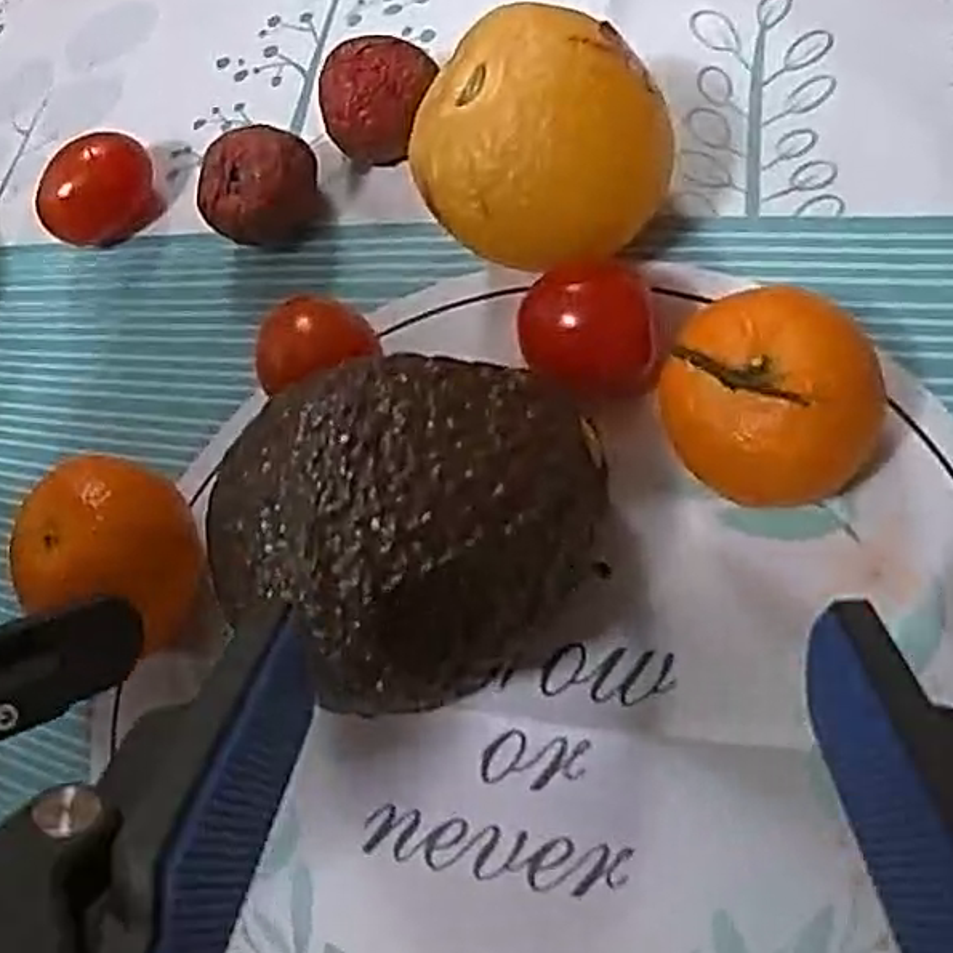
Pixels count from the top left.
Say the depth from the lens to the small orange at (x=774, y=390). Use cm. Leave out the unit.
15.4
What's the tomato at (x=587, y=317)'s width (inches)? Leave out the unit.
1.1
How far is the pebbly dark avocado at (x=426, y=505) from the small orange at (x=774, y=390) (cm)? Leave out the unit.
5.8
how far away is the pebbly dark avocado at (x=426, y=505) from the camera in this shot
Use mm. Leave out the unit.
141
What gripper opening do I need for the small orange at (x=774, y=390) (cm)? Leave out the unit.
3.9
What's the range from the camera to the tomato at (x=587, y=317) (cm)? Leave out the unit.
18.5
